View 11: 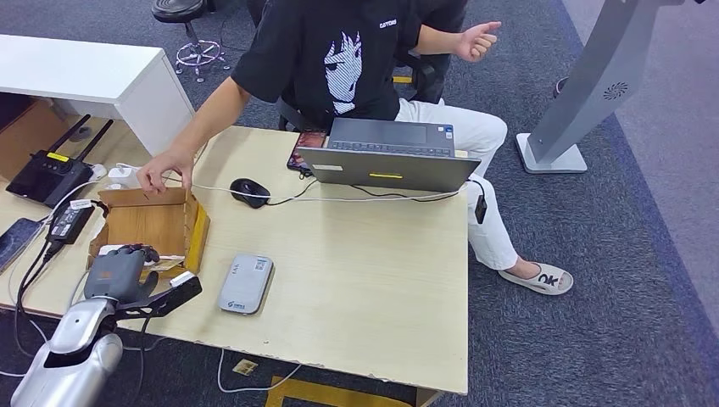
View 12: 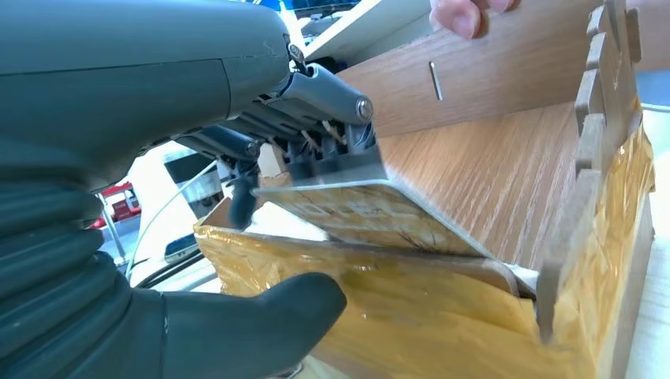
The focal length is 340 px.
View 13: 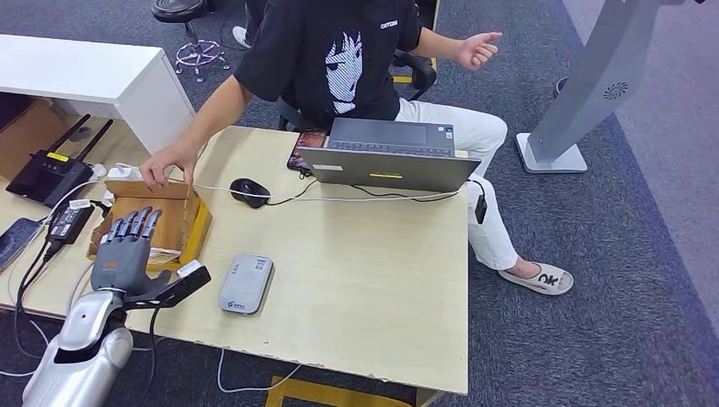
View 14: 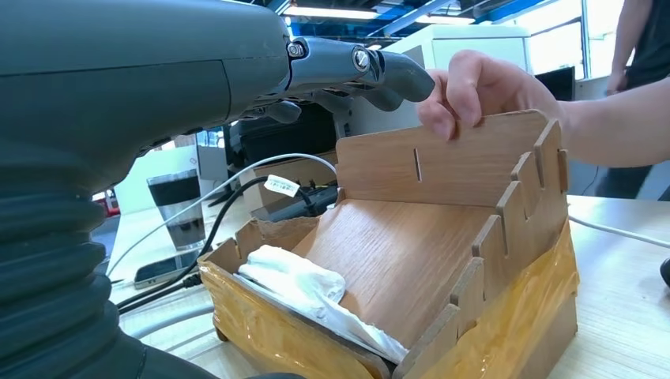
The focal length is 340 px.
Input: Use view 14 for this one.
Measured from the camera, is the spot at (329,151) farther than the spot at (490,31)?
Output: Yes.
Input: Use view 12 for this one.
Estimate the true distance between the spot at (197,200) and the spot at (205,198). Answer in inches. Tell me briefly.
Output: Just about 0.6 inches.
